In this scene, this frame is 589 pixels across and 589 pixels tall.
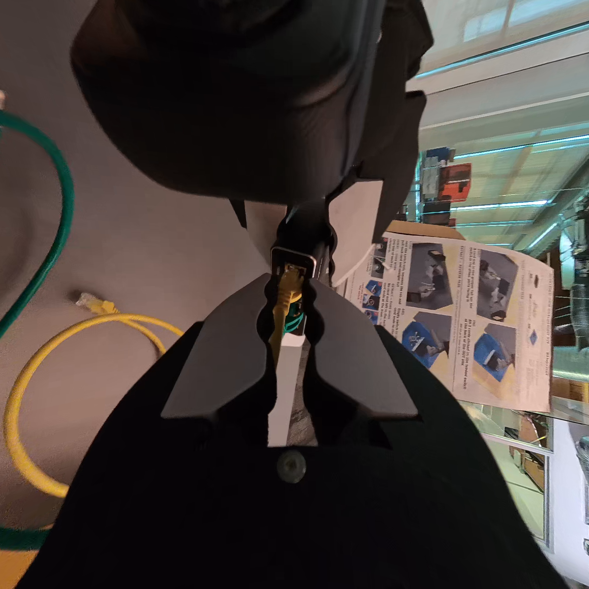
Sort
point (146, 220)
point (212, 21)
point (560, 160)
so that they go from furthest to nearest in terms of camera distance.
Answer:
1. point (560, 160)
2. point (146, 220)
3. point (212, 21)

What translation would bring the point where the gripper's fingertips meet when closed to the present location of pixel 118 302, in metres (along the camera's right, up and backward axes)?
(-0.180, -0.015, -0.110)

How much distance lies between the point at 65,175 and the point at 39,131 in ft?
0.10

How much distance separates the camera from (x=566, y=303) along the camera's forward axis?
4233 mm

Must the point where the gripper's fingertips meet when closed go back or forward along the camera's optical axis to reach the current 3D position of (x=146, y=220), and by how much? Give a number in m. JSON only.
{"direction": "forward", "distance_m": 0.128}

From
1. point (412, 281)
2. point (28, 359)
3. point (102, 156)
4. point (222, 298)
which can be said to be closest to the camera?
point (28, 359)

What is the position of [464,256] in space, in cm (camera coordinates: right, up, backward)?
(31.2, 6.9, -45.4)

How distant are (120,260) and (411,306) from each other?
0.44 meters

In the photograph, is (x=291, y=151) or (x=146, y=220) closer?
(x=291, y=151)

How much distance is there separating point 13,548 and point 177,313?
8.68 inches

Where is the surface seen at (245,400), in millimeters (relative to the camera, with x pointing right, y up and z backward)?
(-13, -29, -68)

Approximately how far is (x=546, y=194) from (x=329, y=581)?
616.6 cm

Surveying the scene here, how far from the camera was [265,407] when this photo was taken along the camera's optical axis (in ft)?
0.24

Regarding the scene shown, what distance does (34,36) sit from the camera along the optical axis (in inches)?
7.41

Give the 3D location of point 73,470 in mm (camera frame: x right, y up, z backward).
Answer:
(-208, -166, -232)

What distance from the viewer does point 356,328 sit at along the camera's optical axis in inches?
3.67

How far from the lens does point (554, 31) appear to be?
2.17 metres

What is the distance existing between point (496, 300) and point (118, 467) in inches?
22.11

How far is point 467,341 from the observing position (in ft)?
1.42

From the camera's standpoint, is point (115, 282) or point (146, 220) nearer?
point (115, 282)

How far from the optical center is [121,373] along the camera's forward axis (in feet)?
0.86

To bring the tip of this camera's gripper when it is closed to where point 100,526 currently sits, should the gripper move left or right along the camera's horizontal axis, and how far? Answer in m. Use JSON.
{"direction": "left", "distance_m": 0.032}

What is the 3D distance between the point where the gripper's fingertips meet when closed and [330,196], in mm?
52

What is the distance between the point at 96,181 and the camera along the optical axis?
22.9cm

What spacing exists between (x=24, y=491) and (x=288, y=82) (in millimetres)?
339

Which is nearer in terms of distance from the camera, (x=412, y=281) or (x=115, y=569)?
(x=115, y=569)

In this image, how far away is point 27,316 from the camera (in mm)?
197
